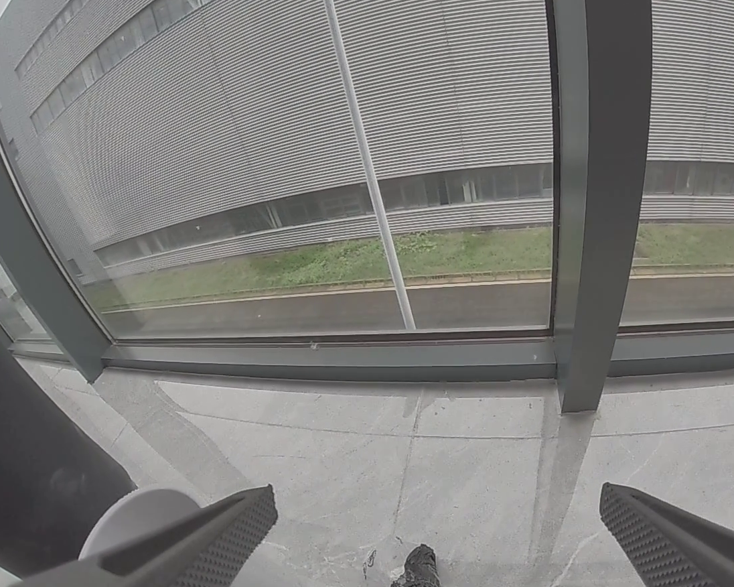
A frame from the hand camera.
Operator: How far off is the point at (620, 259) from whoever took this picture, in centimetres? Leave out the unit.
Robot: 34.5
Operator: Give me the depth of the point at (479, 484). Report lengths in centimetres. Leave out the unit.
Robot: 46.3
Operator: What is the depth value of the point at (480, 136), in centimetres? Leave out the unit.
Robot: 44.9
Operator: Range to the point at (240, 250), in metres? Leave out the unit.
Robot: 0.701
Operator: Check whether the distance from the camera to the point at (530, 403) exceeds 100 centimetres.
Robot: No.
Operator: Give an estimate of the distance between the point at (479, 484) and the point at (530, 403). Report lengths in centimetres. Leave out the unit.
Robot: 17.3
